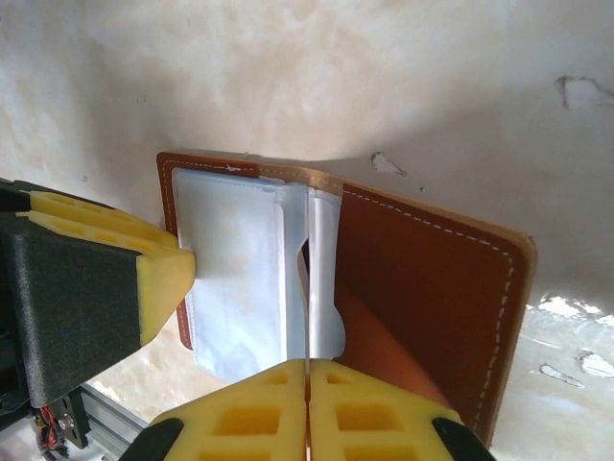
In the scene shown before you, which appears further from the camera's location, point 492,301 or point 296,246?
point 296,246

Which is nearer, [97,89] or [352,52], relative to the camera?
[352,52]

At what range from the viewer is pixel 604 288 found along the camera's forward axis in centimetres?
9.7

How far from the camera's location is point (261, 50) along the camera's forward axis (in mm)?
129

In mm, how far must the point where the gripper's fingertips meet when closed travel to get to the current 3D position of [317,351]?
48

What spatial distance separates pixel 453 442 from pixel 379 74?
3.75 inches

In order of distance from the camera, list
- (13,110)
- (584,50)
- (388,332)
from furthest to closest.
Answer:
(13,110), (388,332), (584,50)

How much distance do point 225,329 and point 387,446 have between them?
0.387 feet

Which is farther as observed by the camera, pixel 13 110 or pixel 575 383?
pixel 13 110

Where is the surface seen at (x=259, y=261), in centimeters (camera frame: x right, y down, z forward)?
(-1.8, 1.0, 14.2)

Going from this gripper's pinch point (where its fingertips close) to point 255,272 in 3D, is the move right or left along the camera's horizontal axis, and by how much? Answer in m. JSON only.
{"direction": "left", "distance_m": 0.020}

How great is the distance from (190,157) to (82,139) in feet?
0.285

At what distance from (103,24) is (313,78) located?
0.113 metres

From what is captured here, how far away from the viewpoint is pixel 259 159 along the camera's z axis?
0.472 ft

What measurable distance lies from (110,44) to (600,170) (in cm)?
19.1

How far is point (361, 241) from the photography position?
0.407ft

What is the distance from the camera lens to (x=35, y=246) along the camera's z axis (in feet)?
0.350

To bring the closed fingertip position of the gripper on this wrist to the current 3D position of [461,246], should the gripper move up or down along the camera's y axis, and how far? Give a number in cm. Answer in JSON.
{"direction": "up", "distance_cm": 3.2}

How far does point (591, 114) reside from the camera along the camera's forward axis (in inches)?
3.45

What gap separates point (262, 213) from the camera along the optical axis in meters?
0.135

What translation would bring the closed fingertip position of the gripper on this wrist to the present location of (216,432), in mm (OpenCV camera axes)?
(-16, -3, -32)

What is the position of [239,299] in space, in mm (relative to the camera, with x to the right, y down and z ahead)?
(-28, 26, 154)

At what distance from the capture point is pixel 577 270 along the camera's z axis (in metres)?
0.099

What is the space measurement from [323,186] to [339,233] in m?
0.017

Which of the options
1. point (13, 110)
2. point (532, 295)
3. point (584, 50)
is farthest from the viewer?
point (13, 110)

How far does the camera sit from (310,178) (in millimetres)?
131

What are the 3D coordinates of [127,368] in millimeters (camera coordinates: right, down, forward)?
(-125, 92, 259)
